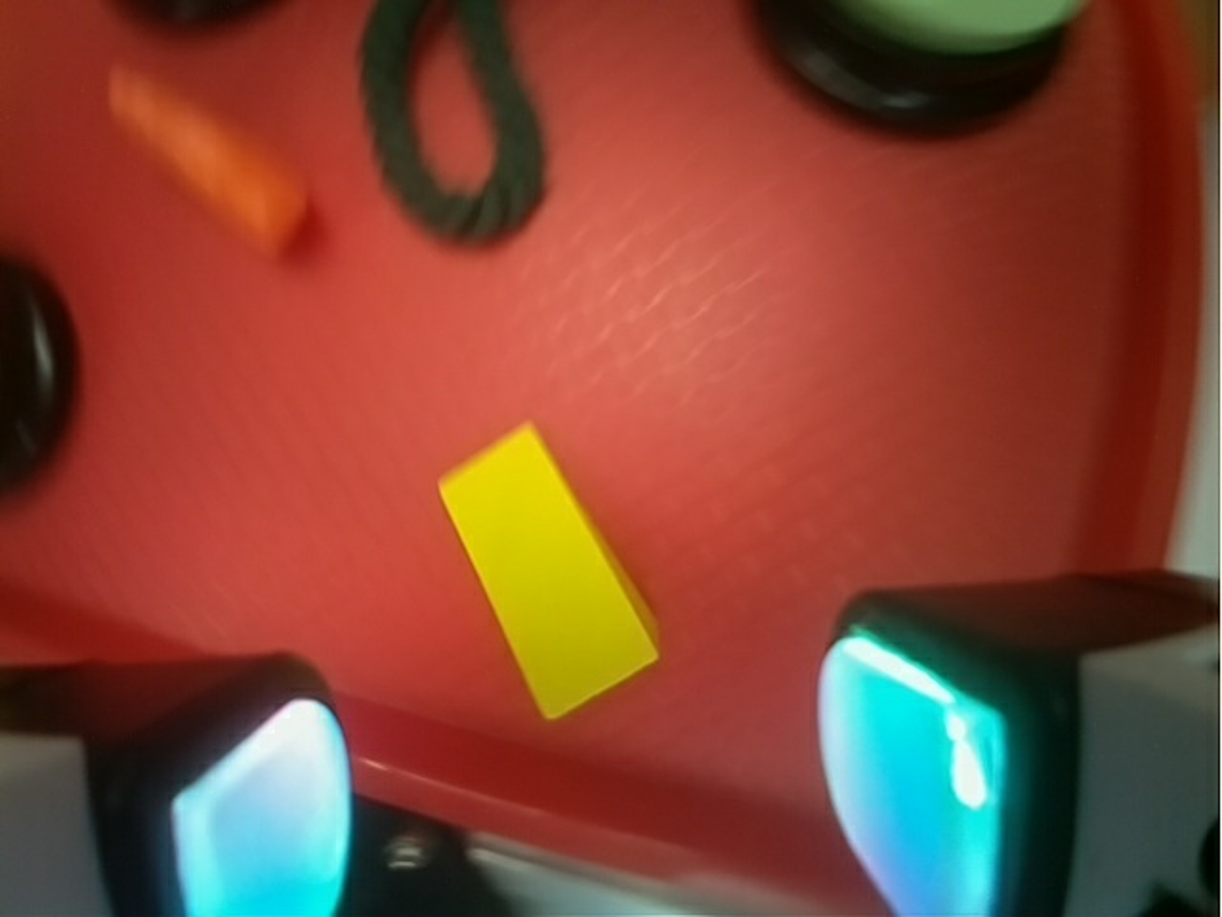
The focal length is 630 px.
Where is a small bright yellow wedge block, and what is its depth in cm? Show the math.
Location: (579, 629)
Edges: (477, 457), (609, 687)
Size in pixels = √((609 − 477)² + (687 − 457)²) = 265 px
True size ≈ 6.4 cm
Depth = focal length × true size ÷ size in pixels = 630 × 6.4 ÷ 265 = 15.2 cm
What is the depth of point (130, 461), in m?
0.173
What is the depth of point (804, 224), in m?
0.158
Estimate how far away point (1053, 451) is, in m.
0.155
